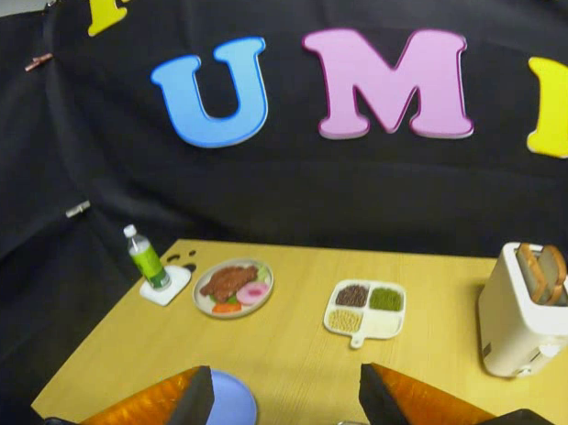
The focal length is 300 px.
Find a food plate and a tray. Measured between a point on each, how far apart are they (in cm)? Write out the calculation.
Food plate: at (232, 309), depth ~ 66.0 cm
Tray: at (379, 324), depth ~ 54.6 cm
Difference in the image plane ~ 30.0 cm
Depth difference = 66.0 - 54.6 = 11.4 cm
Straight-line distance = sqrt(difference in the image plane**2 + depth difference**2) = sqrt(30.0**2 + 11.4**2) = 32.1 cm
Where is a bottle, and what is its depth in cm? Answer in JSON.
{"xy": [143, 254], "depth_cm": 70.4}
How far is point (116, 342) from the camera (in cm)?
61.9
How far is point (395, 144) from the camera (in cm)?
61.8
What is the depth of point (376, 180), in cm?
69.4
